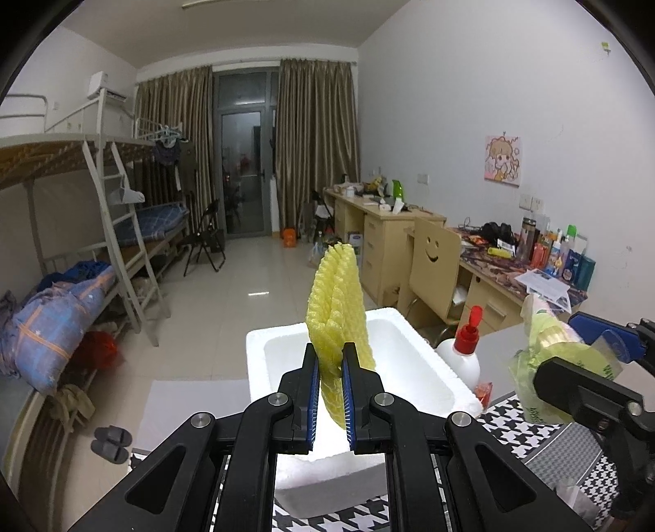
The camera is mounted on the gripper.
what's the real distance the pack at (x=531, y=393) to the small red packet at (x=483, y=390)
approx. 337 millimetres
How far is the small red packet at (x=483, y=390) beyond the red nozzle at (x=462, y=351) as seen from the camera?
approx. 83 millimetres
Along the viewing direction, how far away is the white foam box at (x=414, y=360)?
approx. 238 millimetres
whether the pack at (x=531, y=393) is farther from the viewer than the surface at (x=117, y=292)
no
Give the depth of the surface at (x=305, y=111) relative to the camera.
approx. 2895 millimetres
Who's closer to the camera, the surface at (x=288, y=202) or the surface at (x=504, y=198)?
the surface at (x=504, y=198)
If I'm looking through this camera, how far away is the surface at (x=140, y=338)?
approx. 1493 millimetres
